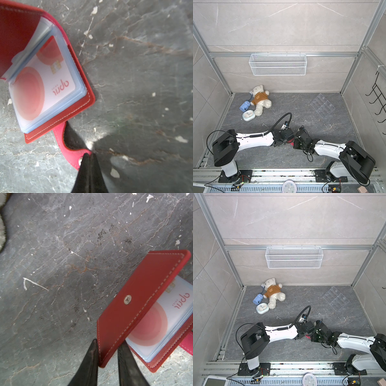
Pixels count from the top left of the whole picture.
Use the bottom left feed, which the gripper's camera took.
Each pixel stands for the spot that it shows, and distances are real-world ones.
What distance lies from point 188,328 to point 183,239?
9.9 centimetres

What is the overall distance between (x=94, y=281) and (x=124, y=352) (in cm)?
10.9

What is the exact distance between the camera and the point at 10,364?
0.232 metres

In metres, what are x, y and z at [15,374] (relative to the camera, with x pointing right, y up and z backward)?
(-0.146, -0.146, -0.224)

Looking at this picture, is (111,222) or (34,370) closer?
(111,222)

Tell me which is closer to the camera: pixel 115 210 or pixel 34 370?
pixel 115 210

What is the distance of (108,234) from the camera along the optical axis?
162 mm

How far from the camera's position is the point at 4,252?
26.1cm

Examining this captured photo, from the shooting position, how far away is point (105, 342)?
93mm

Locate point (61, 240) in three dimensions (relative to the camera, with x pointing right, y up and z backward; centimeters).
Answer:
(-6.1, 8.3, -19.8)

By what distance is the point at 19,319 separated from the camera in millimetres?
229

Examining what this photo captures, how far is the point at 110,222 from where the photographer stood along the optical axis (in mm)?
162

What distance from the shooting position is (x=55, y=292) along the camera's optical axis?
19.7 centimetres

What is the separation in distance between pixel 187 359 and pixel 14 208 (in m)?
0.405

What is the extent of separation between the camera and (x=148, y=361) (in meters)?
0.122

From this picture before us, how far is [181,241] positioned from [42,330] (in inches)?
9.80

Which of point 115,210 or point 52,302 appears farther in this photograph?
point 52,302
